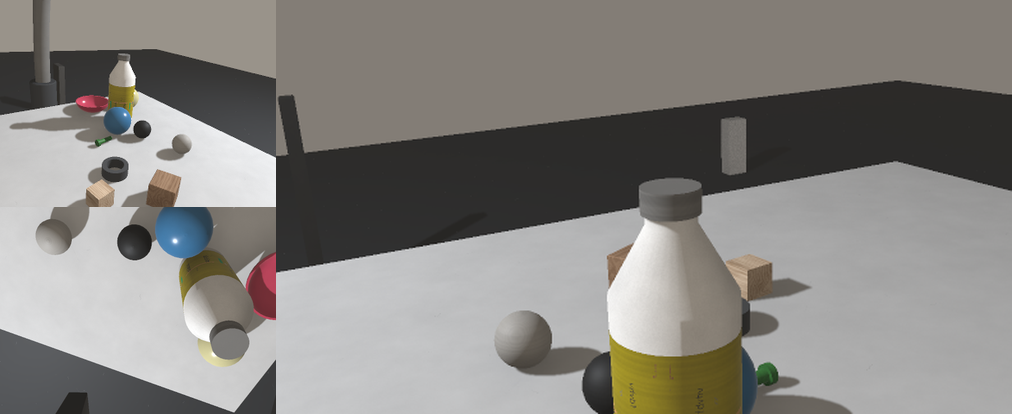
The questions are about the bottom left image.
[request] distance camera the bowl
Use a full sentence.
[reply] The estimated depth of the bowl from the camera is 39.0 cm.
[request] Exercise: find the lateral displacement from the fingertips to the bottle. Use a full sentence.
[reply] The left-right offset of the bottle with respect to the end effector is 5.0 cm to the right.
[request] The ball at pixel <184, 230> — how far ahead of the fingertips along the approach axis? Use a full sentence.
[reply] Ignoring sideways offset, the ball at pixel <184, 230> is ahead of the fingertips along the gripper's pointing direction by 24.6 cm.
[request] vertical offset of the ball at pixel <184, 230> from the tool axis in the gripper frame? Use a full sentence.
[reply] In the wrist camera image, the vertical offset of the ball at pixel <184, 230> from the gripper's pointing line is 1.3 cm up.
